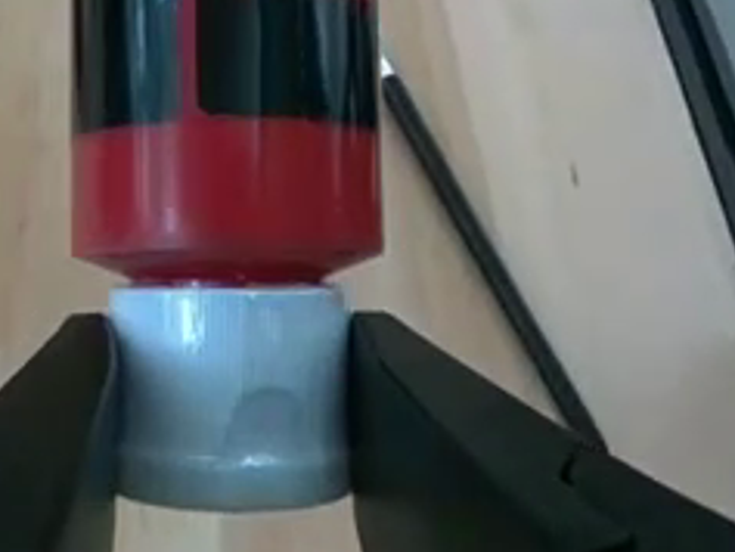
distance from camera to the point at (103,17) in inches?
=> approximately 3.8 inches
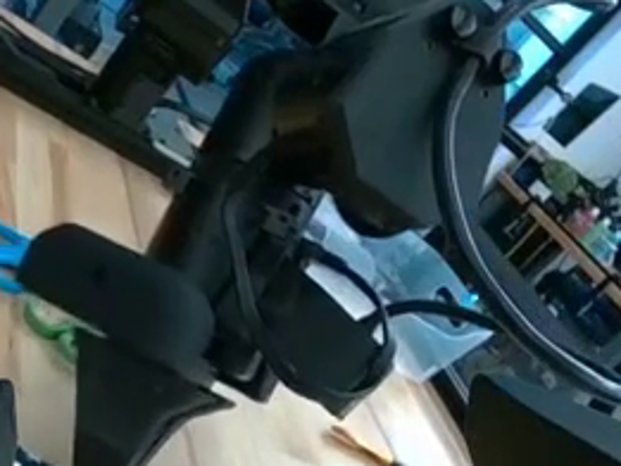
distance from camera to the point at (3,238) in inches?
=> approximately 16.5 inches
